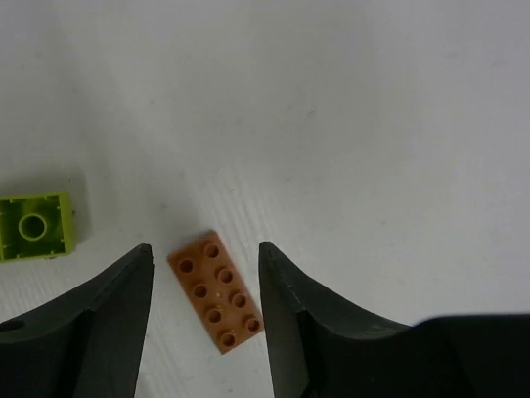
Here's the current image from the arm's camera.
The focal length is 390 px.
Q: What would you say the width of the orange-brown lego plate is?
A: 3.1 centimetres
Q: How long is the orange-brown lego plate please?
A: 6.5 centimetres
